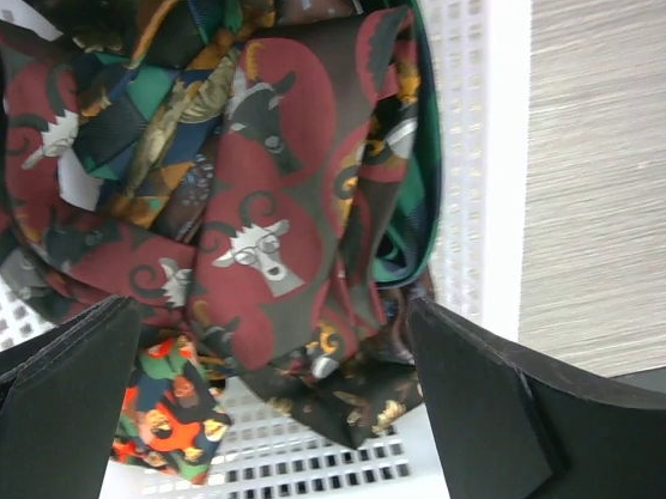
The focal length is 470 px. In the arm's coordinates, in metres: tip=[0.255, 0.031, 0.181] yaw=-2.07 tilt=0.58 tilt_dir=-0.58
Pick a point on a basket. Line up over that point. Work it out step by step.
Basket: at (278, 475)
Going straight down, the gripper lands at: (264, 222)
Gap right in the image ≈ 0.008 m
Gap up in the image ≈ -0.170 m
Image right, in the arm's axes = (cos(yaw), sin(yaw)) = (cos(-2.07), sin(-2.07)) = (-0.479, -0.878)
Image up, in the arm's axes = (-sin(yaw), cos(yaw)) = (0.878, -0.479)
Move = gap right × image right + gap up × image up = 0.008 × (-0.479, -0.878) + (-0.170) × (0.878, -0.479) = (-0.153, 0.074) m
Goal = tip + move = (0.255, 0.031) + (-0.153, 0.074) = (0.102, 0.105) m
Length of the move = √((-0.153)² + 0.074²) = 0.170 m
Lined up before moving (within 0.02 m)? 0.170 ≥ 0.02, so no
